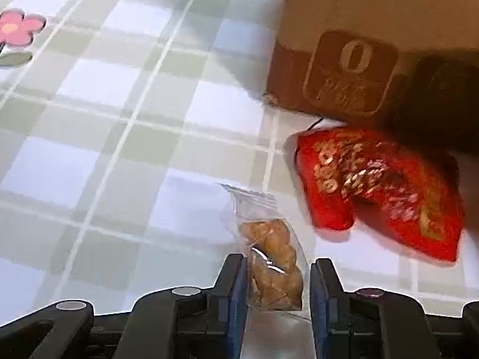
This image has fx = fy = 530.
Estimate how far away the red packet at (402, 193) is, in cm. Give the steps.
True size ≈ 7.6 cm
Endpoints: (295, 164), (462, 210)
Size in pixels = √((462 − 295)² + (210 − 164)²) = 173 px
Distance from the camera = focal length × true size / size in pixels = 530 × 7.6 / 173 = 23.3 cm
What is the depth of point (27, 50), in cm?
24.8
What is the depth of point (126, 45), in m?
0.266
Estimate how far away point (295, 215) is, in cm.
20.8
